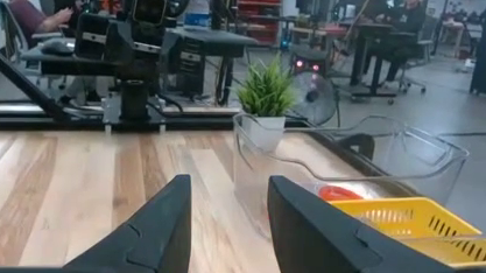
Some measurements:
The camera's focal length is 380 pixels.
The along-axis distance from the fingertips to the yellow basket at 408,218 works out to 10 in.
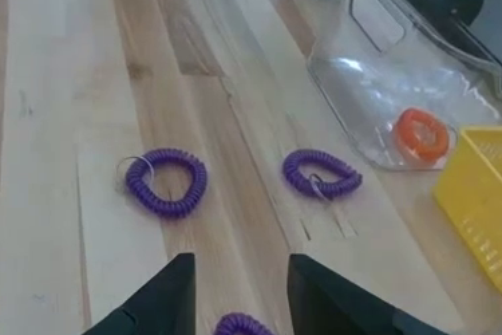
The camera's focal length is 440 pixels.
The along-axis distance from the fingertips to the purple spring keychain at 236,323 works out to 3 in.
